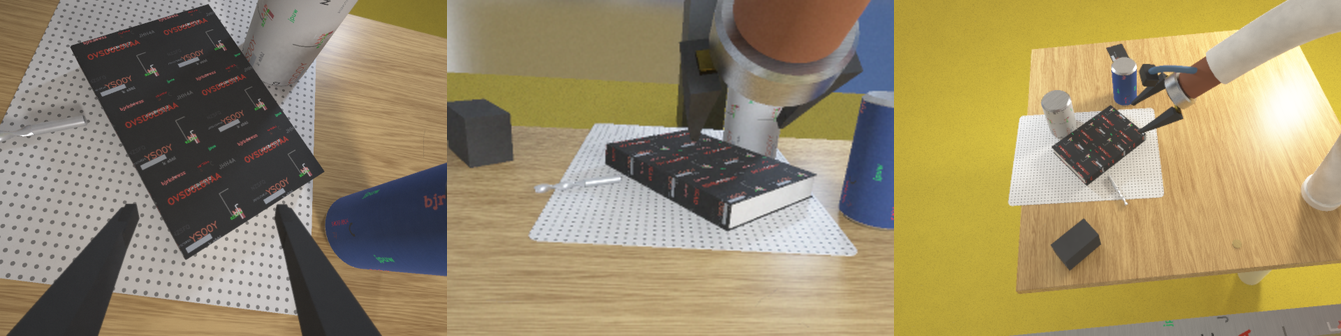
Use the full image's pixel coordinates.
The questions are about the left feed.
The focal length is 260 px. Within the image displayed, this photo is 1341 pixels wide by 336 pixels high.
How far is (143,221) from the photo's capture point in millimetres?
213

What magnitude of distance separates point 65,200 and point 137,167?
6.5 cm

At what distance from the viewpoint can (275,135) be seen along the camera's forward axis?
22.9 centimetres

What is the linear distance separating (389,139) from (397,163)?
28mm

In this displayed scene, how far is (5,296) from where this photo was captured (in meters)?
0.182

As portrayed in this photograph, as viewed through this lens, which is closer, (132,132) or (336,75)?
(132,132)

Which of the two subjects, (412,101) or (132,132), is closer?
(132,132)

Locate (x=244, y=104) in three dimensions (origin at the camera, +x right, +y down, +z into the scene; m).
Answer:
(0.019, -0.057, 0.233)

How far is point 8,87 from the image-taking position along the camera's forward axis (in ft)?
0.745

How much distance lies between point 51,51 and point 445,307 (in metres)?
0.436

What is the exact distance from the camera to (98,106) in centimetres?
23.6

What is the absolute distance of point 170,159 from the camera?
205 millimetres

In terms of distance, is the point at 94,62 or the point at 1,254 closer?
the point at 1,254

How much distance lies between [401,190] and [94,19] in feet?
1.020

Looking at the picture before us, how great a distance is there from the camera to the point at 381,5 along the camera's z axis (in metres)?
1.372

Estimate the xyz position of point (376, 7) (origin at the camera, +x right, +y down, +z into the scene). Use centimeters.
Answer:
(80.4, -84.1, 136.1)

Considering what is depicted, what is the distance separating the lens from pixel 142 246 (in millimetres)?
207
